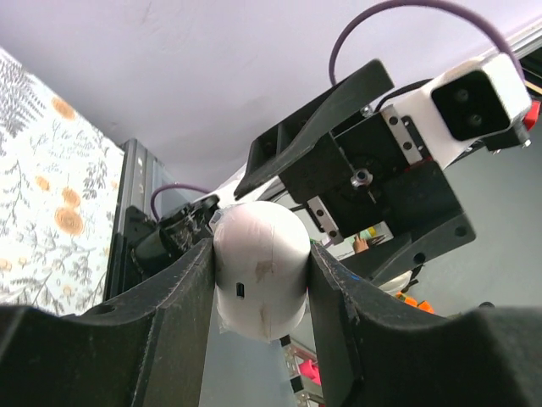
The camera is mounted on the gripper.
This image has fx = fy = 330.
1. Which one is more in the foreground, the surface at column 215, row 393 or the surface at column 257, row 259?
surface at column 257, row 259
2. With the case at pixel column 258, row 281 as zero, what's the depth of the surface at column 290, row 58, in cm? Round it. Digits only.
50
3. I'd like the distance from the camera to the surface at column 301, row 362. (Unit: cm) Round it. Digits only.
87
